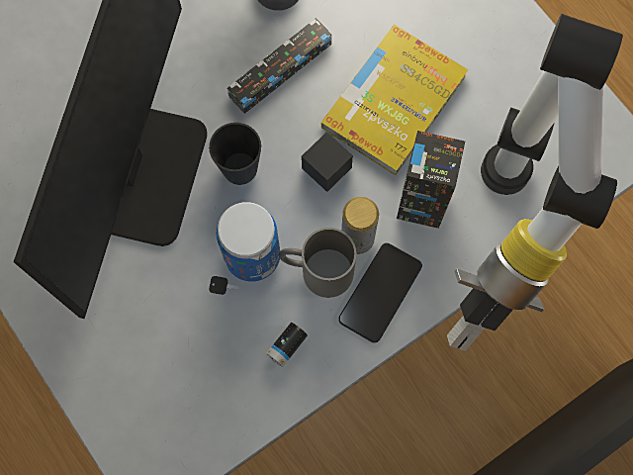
### How far do you reckon the cup seen at x=235, y=151 is from the phone seen at x=380, y=292? A rough figure will do. Don't use digits.
one foot

### Let me know the depth of the phone seen at x=380, y=292. A rough figure will do. Don't use digits.
five feet

### Find the distance between the mug seen at x=325, y=261 and the camera. A rough figure will do. Don't use digits.
five feet

### What's the distance to the surface at x=37, y=88 from the camera position? A rough figure will do. Don't use digits.
five feet

### Distance of the battery seen at x=287, y=344 from the lens? A rough figure will do. Don't use digits.
five feet

### The surface at x=93, y=393 to the battery seen at x=287, y=344, how far? A rough figure will do. Don't use digits.
one foot

